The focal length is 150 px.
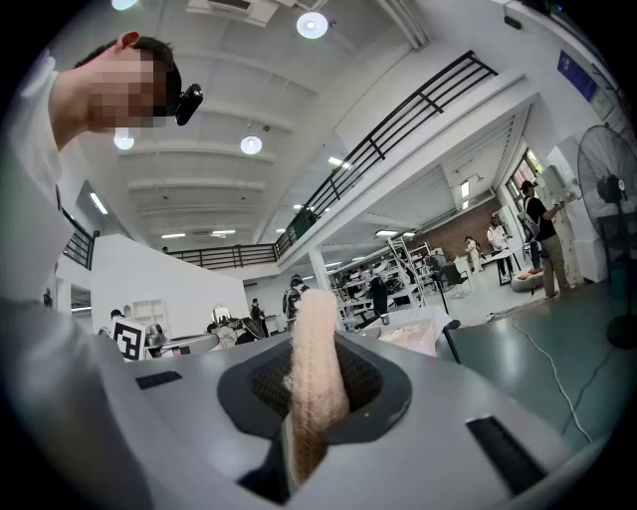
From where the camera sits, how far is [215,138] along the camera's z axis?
134.11 inches

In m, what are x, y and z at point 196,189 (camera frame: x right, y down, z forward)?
(-4.815, -2.653, 4.643)

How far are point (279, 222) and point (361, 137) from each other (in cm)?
625.4

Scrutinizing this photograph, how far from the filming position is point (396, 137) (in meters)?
2.077

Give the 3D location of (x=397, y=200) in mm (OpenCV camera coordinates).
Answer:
(1847, -1351, 3234)

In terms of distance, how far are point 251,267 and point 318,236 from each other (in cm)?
297.9

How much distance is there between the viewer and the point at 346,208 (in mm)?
2924

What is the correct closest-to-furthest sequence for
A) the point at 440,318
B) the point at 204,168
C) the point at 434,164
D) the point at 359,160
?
the point at 440,318 → the point at 434,164 → the point at 359,160 → the point at 204,168

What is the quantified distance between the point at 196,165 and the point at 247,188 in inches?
86.82

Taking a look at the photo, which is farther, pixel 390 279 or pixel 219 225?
pixel 219 225

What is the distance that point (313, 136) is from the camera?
3.528 metres

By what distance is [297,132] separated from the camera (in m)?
3.932

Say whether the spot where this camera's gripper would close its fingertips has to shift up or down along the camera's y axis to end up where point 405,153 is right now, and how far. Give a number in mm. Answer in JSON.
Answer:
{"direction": "up", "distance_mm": 1585}

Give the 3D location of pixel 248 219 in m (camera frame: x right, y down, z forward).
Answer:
(-3.852, -2.045, 7.570)

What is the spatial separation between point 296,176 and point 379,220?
2.947 meters

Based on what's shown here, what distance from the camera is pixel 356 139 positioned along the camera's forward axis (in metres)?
2.794

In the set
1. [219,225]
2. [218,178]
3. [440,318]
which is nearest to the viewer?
[440,318]

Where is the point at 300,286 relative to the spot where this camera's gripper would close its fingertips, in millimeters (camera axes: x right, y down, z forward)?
(-298, 392, 2189)

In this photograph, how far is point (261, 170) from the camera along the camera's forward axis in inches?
208.48

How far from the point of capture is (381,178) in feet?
7.395

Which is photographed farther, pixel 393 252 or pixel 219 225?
pixel 219 225

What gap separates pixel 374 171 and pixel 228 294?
4020mm

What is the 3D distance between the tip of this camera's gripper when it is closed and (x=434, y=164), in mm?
2719

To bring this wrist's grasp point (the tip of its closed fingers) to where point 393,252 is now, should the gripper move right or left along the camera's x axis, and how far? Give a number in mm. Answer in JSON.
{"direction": "right", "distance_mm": 1239}

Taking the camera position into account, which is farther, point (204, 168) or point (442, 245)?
point (442, 245)

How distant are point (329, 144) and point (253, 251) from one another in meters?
4.970

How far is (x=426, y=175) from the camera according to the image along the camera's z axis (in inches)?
95.60
